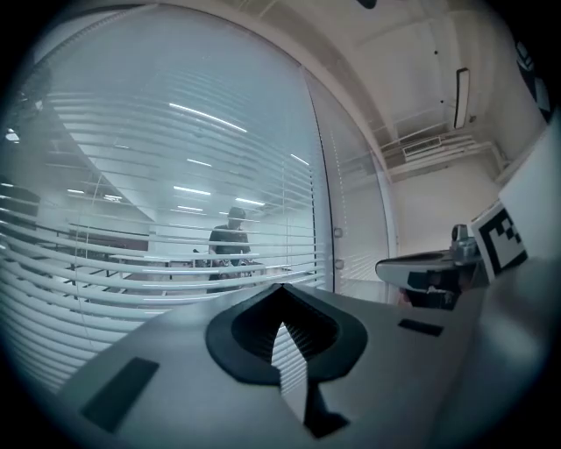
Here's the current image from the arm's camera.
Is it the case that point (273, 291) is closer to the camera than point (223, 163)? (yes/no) Yes
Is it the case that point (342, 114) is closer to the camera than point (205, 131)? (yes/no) No
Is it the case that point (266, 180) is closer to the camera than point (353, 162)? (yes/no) Yes
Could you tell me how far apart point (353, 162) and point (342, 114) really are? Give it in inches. 19.5 inches or so.
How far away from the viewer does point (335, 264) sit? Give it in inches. Close to 14.5 inches.
